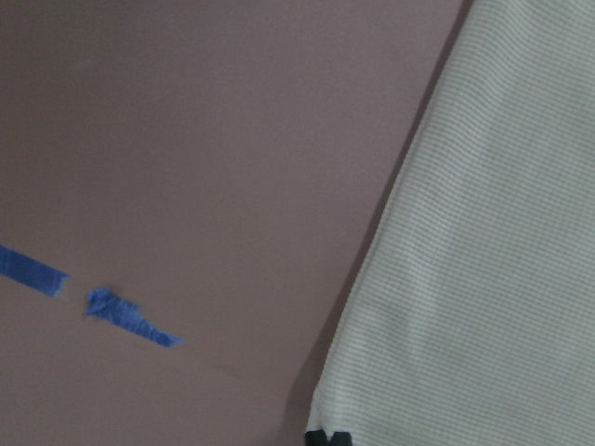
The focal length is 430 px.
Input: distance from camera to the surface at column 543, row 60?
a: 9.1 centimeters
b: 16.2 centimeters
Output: b
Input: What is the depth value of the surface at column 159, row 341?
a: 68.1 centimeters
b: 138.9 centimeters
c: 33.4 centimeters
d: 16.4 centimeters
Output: d
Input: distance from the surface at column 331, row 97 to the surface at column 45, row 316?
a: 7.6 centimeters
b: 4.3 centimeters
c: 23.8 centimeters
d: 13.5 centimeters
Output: d
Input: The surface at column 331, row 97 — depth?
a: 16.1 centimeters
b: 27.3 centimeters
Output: a
